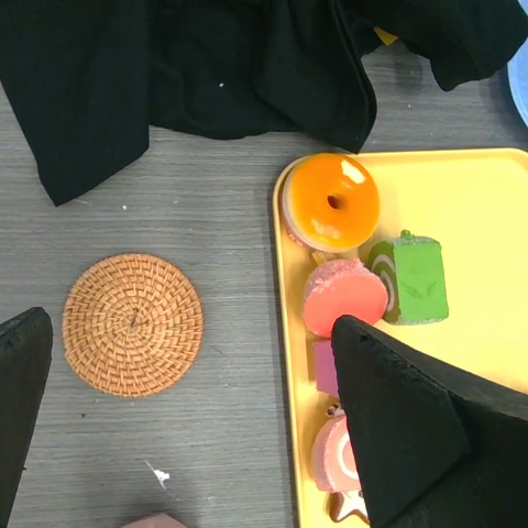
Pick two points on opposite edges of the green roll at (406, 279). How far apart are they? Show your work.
True size ≈ 5.9 cm
Opposite edges: (401, 234), (412, 324)
Apparent size = √((412 − 401)² + (324 − 234)²) = 91 px
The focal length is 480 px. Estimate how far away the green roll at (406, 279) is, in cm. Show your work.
Distance = focal length × true size ÷ apparent size = 480 × 5.9 ÷ 91 = 31.1 cm
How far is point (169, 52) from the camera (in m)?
0.331
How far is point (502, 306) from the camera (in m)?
0.360
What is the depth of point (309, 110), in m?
0.326
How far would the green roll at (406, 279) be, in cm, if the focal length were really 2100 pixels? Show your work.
Distance = focal length × true size ÷ apparent size = 2100 × 5.9 ÷ 91 = 136.2 cm
